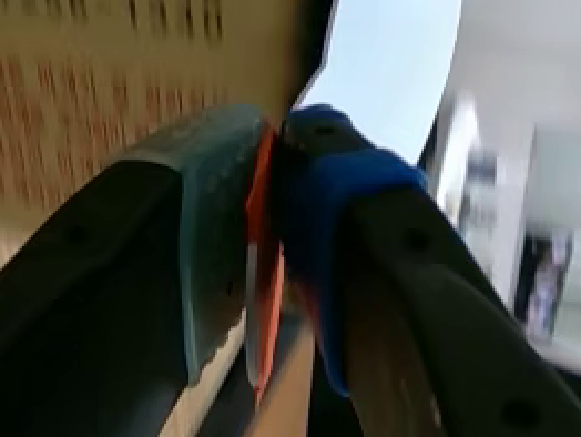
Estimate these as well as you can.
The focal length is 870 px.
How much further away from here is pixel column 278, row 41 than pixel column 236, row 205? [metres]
about 0.031 m
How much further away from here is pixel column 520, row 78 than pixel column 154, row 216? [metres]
about 2.563 m
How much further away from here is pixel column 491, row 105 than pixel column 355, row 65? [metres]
about 2.536 m
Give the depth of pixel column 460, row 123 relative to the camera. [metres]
about 2.363 m
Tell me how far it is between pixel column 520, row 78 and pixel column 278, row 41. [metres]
about 2.645 m
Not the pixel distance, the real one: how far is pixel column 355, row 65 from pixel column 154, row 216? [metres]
about 0.069 m
